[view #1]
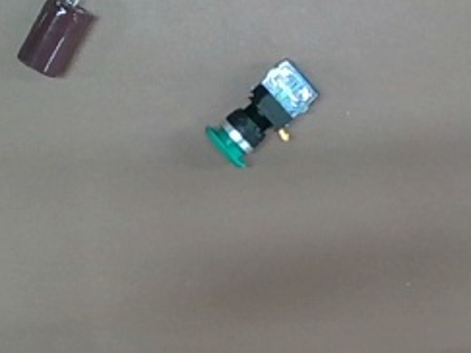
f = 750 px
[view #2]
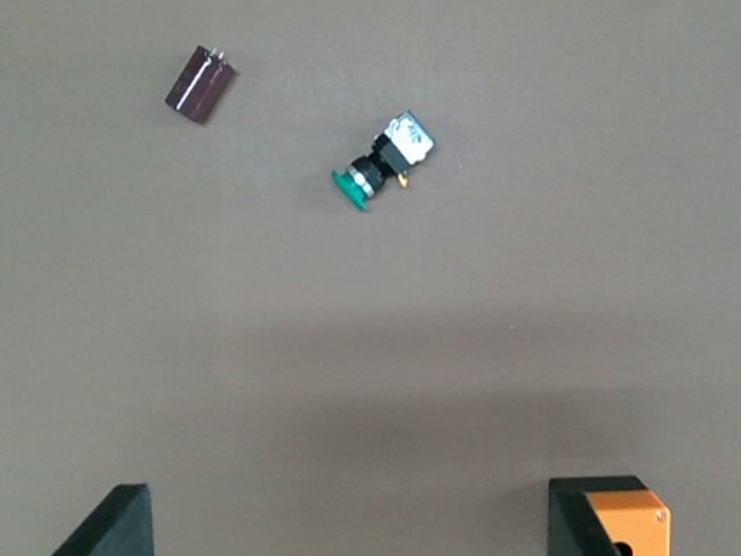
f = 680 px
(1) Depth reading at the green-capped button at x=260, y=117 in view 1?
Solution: 51.8 centimeters.
